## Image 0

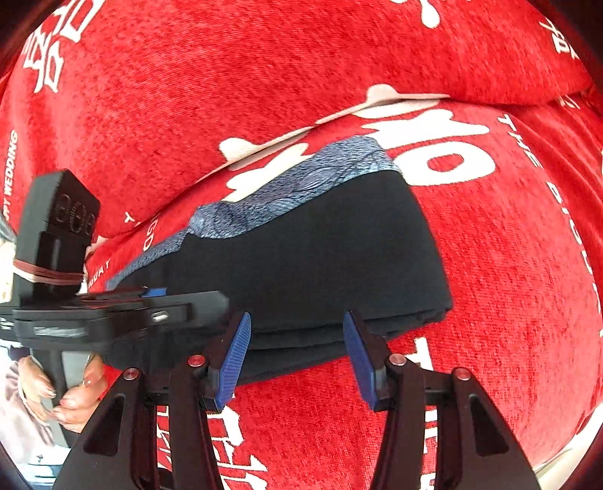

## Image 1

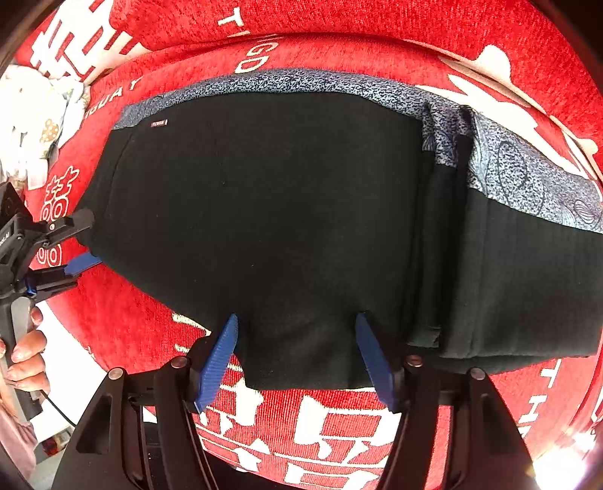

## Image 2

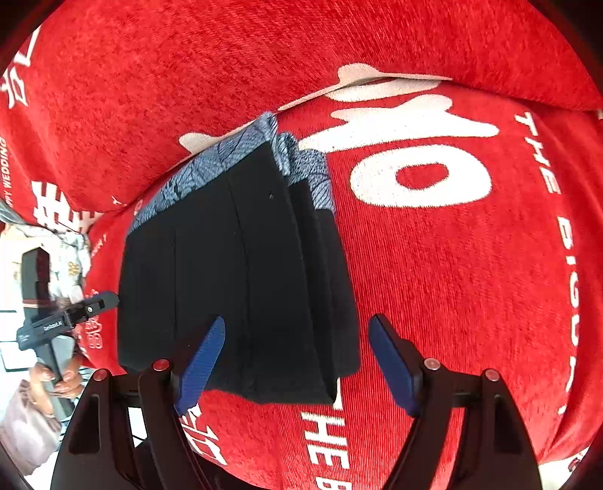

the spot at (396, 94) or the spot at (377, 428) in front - the spot at (377, 428)
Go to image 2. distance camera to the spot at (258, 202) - 140 mm
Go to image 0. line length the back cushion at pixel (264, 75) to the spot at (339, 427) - 334 mm
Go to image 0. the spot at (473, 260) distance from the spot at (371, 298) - 96 mm
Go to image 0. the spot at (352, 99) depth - 228 mm
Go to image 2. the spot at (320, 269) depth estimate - 129 mm
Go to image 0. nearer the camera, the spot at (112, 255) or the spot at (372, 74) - the spot at (372, 74)
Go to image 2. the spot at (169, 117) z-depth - 192 mm
